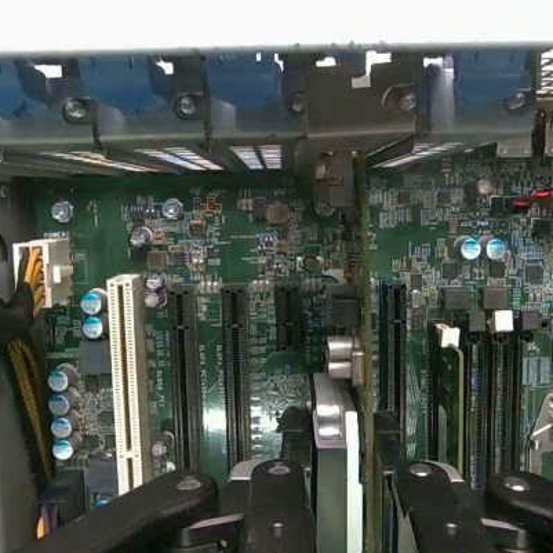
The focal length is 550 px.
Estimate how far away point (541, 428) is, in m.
0.22
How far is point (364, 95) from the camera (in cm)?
10.0
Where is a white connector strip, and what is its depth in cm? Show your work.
Location: (124, 288)
Edges: (112, 385), (146, 383)
Apparent span = √((146 - 112)² + (385 - 383)²) = 34 px
Physical span ≈ 1.3 cm
Depth = focal length × physical span / apparent span = 550 × 1.3 / 34 = 21.0 cm
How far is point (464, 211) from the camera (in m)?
0.21
